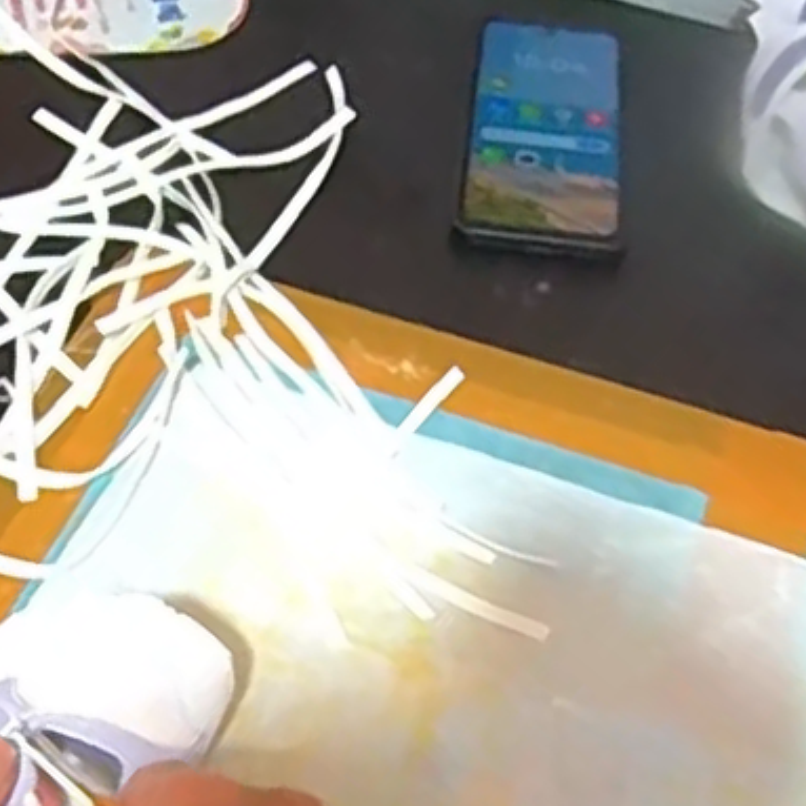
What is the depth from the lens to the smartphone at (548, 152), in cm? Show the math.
Edge pixels: (538, 25), (538, 249)
Physical size parallel to the image plane ≈ 10.8 cm
Size in the image = 249 − 25 = 224 px
Focal length ≈ 1200 px
Distance from the camera = focal length × physical size / size in the image = 1200 × 10.8 / 224 = 57.9 cm
